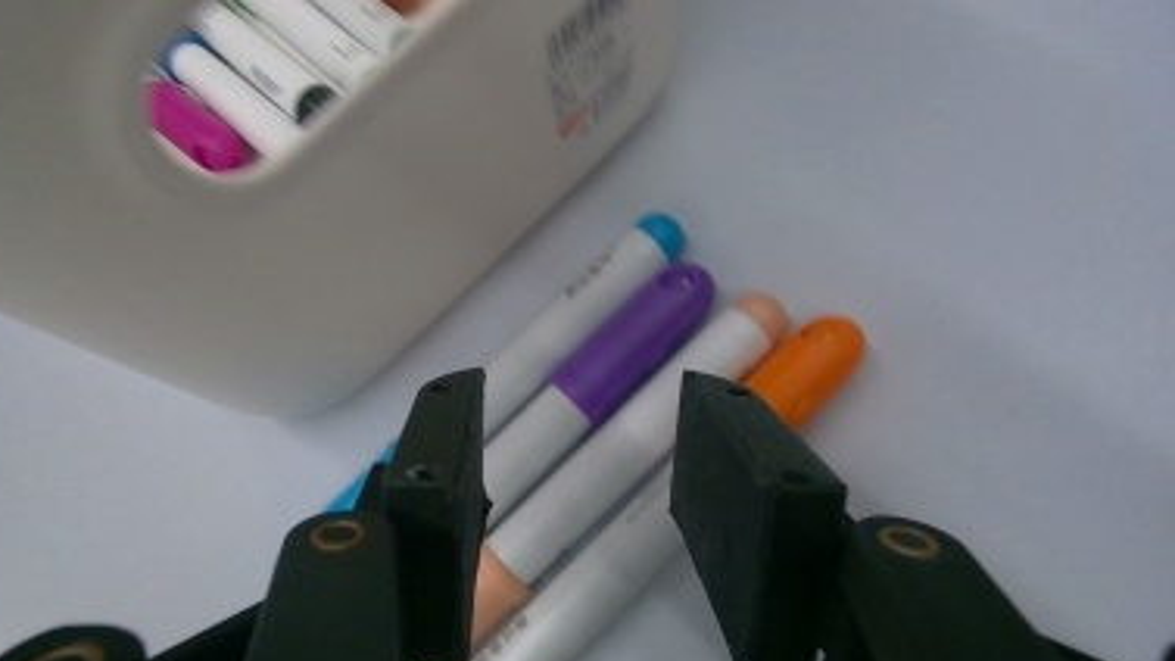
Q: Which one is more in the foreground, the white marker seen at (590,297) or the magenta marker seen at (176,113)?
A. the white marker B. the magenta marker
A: A
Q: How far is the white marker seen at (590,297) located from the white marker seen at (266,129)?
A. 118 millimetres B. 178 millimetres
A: A
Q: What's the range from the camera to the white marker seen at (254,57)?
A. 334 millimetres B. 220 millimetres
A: B
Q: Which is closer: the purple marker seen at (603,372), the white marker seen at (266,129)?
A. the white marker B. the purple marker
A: B
